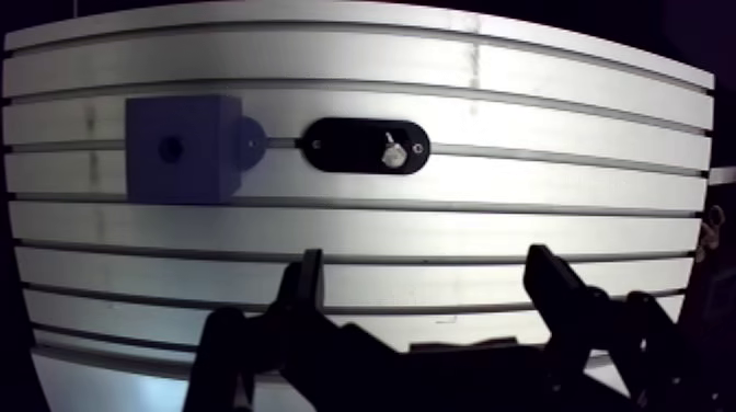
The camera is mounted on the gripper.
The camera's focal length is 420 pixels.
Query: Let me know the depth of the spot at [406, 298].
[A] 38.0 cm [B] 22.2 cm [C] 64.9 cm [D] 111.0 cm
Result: [A] 38.0 cm
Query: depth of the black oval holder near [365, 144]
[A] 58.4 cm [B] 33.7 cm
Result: [B] 33.7 cm
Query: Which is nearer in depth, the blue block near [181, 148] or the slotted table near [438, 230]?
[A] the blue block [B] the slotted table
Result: [A] the blue block
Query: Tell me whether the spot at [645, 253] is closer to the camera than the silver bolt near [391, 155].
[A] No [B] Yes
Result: [A] No
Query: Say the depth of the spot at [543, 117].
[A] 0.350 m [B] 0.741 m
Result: [A] 0.350 m
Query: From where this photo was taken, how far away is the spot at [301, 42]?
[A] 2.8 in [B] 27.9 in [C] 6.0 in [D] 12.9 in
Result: [D] 12.9 in
